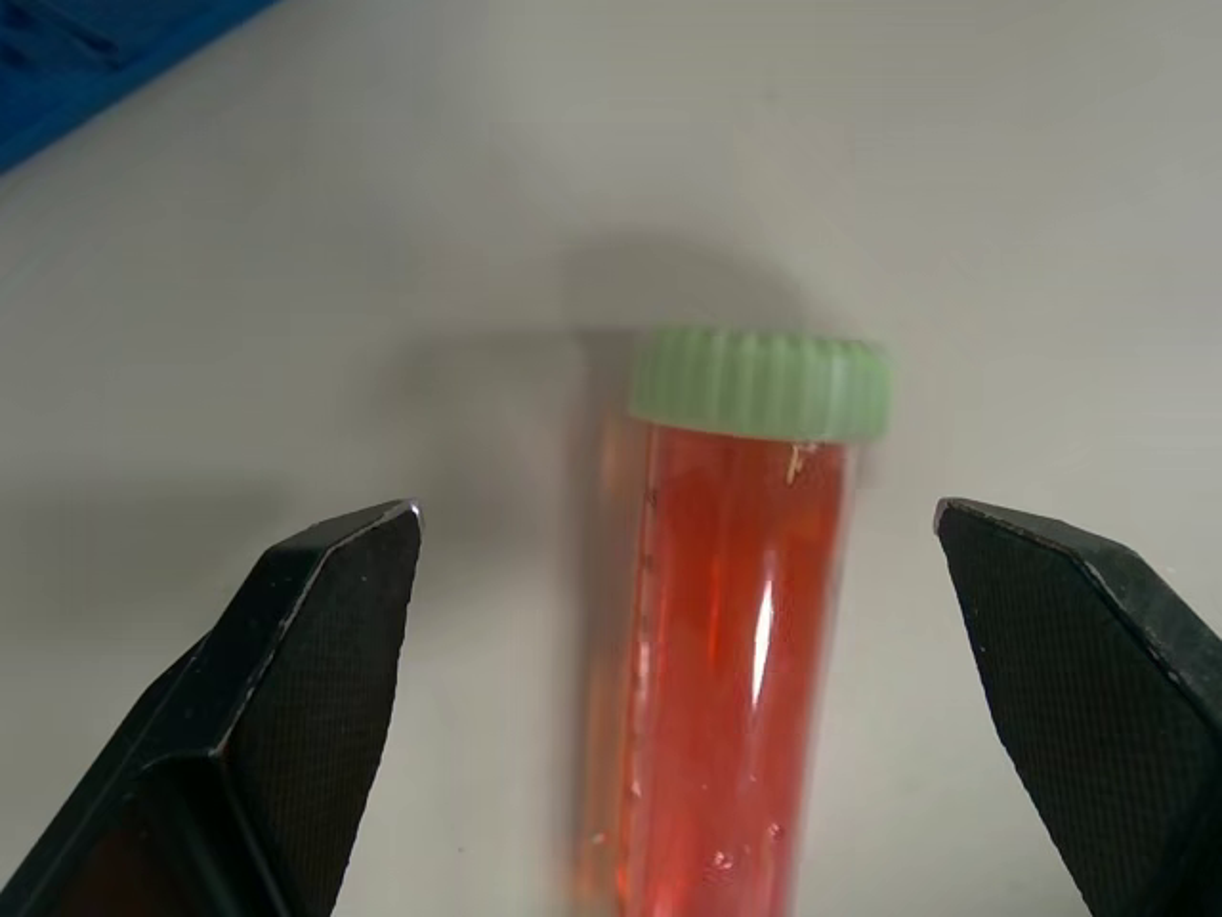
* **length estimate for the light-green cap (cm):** 4
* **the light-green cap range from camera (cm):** 10
